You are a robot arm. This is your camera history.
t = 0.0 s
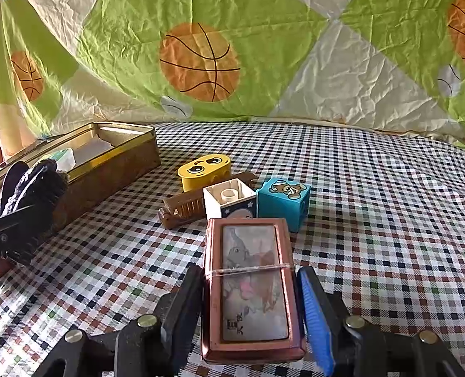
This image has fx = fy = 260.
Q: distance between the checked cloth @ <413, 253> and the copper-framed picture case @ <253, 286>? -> A string stretched from the checked cloth @ <413, 253> to the copper-framed picture case @ <253, 286> would measure 15.9 cm.
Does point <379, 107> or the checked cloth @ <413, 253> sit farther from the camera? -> From the camera's viewpoint, the farther of point <379, 107> and the checked cloth @ <413, 253> is point <379, 107>.
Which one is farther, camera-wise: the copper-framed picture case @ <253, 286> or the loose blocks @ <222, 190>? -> Of the copper-framed picture case @ <253, 286> and the loose blocks @ <222, 190>, the one with the larger depth is the loose blocks.
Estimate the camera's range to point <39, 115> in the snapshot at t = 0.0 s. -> The camera sees point <39, 115> in the snapshot at t = 0.0 s at a depth of 52.7 cm.
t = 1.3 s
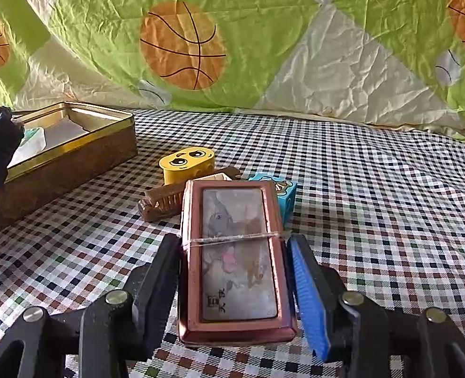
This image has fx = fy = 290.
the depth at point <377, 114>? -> Looking through the camera, point <377, 114> is about 45.1 cm away.
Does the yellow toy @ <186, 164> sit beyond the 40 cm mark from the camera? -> no
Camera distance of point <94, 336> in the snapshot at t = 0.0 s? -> From the lens, point <94, 336> in the snapshot at t = 0.0 s is about 6.8 cm away.
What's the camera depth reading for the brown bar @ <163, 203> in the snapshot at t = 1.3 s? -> The scene depth at the brown bar @ <163, 203> in the snapshot at t = 1.3 s is 23.8 cm.
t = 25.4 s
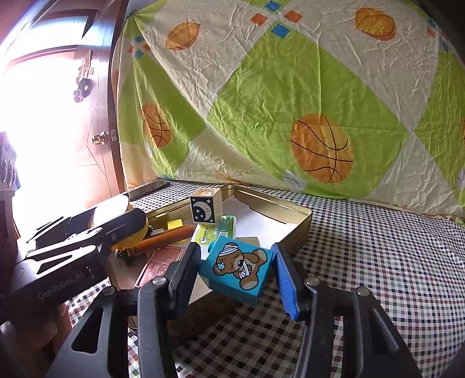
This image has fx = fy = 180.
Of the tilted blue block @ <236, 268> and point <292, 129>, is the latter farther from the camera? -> yes
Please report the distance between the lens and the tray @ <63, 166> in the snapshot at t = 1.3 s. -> As far as I can tell, the tray @ <63, 166> in the snapshot at t = 1.3 s is 26.2 cm from the camera.
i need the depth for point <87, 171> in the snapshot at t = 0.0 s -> The distance from the camera to point <87, 171> in the snapshot at t = 0.0 s is 24.8 cm.
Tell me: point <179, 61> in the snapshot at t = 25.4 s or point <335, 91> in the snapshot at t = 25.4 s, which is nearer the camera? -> Comparing point <179, 61> in the snapshot at t = 25.4 s and point <335, 91> in the snapshot at t = 25.4 s, the smaller distance from the camera belongs to point <335, 91> in the snapshot at t = 25.4 s.
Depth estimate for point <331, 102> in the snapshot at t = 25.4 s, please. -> The range from the camera to point <331, 102> in the snapshot at t = 25.4 s is 30.6 cm.
